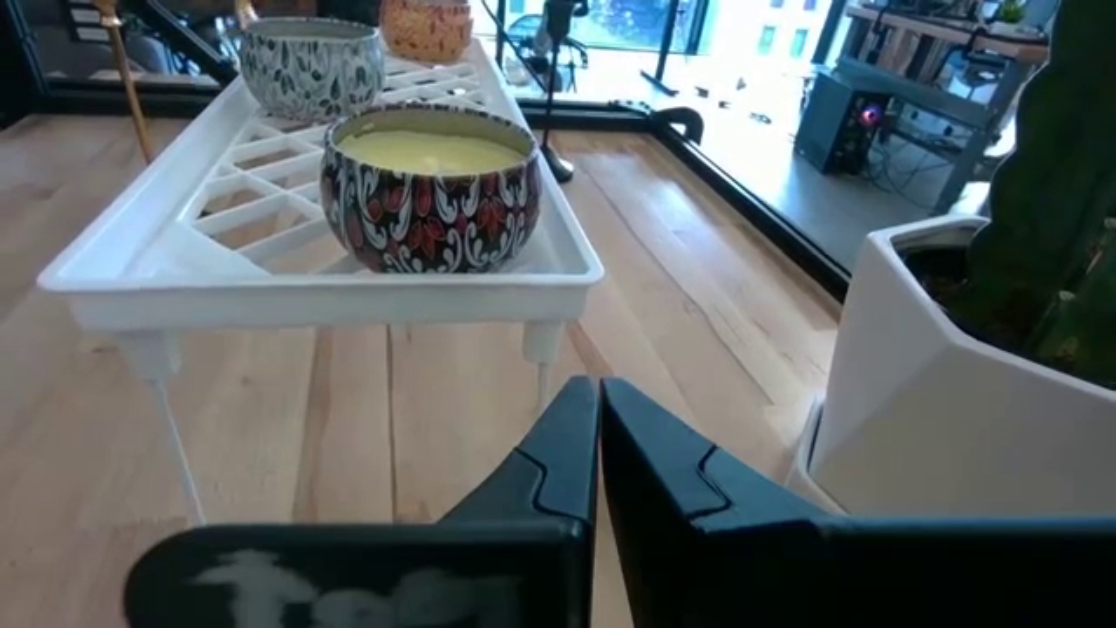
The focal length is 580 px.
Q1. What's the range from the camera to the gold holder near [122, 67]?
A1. ~15.0 inches

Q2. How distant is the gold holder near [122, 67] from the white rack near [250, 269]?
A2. ~13.7 inches

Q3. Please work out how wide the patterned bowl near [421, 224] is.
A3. ~2.3 inches

